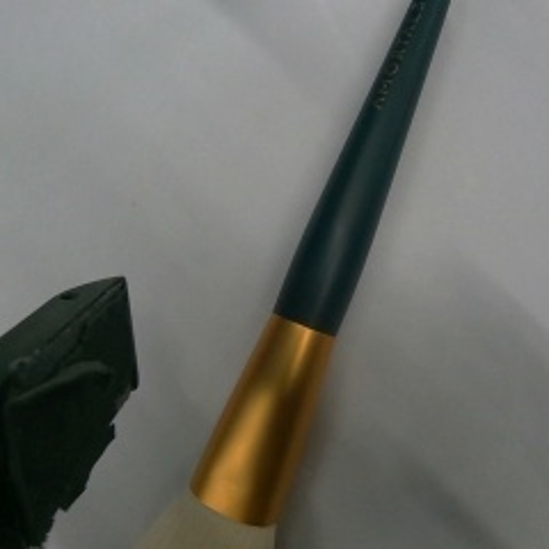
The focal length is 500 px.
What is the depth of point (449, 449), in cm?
12.5
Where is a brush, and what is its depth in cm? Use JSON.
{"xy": [225, 518], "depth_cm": 11.0}
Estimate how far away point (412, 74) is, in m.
0.123
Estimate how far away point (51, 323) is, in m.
0.074
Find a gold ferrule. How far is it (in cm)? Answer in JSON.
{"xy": [243, 474], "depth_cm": 11.2}
